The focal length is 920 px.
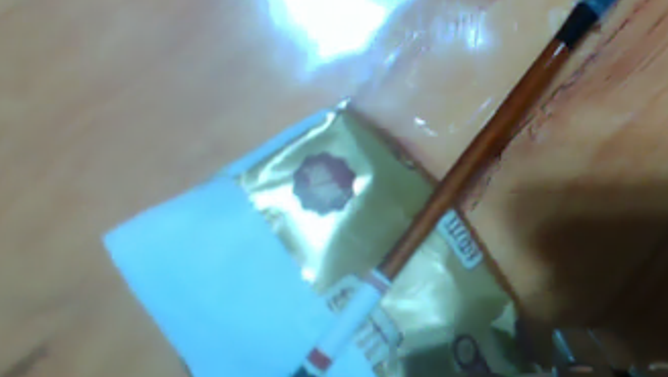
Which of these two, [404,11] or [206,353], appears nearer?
[206,353]

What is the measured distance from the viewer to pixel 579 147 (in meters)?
0.328

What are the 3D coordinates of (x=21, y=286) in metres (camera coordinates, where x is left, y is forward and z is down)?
(0.113, 0.355, 0.035)

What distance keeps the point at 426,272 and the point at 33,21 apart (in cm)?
17.0

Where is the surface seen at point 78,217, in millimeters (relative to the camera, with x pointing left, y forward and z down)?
(92, 350, 10)

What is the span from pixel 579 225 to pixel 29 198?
7.91 inches

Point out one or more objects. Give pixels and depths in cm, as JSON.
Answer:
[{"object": "brush", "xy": [471, 157], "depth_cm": 28.9}]

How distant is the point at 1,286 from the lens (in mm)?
356

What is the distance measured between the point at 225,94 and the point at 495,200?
106mm

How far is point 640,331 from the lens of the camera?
0.333 metres

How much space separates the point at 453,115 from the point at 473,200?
1.27 inches

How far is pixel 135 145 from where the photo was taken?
0.345m

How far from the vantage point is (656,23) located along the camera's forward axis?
321mm

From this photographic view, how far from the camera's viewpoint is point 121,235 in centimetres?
29.4

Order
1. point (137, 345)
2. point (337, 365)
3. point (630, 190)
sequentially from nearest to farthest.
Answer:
point (337, 365)
point (630, 190)
point (137, 345)

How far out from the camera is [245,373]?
29.5 centimetres

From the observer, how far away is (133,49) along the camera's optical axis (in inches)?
13.43

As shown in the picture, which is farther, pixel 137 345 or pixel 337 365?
pixel 137 345
